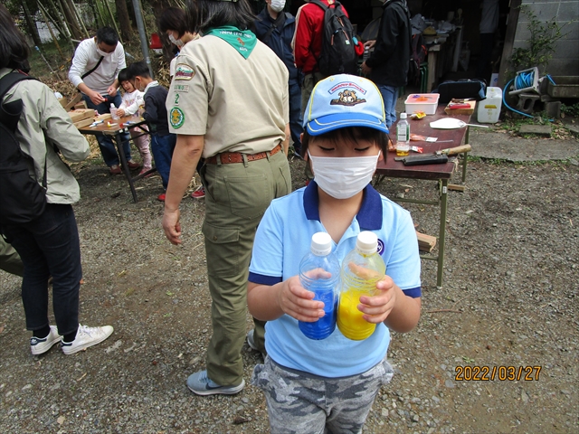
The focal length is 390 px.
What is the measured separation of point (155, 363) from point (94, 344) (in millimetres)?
562

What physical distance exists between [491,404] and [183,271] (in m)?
2.75

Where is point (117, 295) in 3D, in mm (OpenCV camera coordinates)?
(-1562, 709, 3568)

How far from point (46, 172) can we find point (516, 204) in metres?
4.67

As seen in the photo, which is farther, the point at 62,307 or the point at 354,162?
the point at 62,307

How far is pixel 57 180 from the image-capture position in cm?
240

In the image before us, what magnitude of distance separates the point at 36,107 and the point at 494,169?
5.43m

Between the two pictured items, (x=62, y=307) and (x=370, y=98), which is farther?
(x=62, y=307)

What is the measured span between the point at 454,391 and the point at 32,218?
2729mm

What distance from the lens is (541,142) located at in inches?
244

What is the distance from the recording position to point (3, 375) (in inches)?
110

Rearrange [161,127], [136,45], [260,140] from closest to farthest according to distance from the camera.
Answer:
[260,140]
[161,127]
[136,45]

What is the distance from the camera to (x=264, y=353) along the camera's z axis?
2.74 m

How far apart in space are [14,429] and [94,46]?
203 inches

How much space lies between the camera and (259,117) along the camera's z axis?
2.04 metres

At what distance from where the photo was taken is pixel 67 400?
256 centimetres

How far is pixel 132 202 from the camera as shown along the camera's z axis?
5445 millimetres

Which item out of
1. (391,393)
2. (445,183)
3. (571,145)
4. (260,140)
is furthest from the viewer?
(571,145)

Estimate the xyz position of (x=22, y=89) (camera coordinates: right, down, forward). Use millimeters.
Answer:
(-1411, -676, 2078)

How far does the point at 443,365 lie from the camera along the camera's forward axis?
264 centimetres

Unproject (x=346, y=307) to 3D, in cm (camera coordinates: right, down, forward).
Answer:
(15, 25, 108)

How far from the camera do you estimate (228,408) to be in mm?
2432
